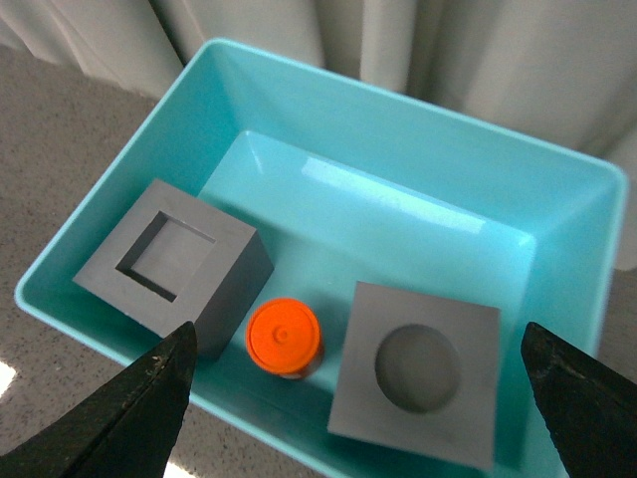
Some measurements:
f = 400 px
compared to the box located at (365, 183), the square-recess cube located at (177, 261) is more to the left in this shot.
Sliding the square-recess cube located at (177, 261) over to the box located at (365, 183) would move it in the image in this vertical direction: up.
